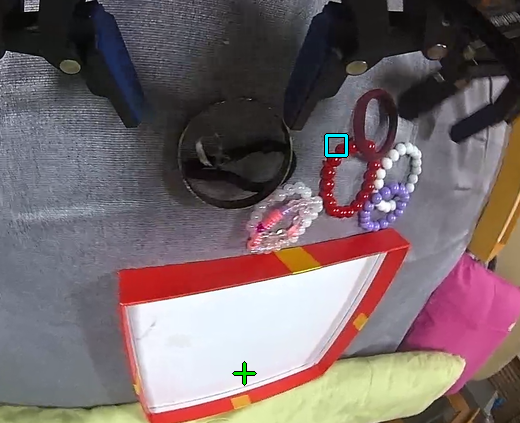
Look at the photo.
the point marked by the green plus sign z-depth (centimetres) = 32.4
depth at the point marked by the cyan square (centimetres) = 18.9
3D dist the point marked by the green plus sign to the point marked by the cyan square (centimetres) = 28.8
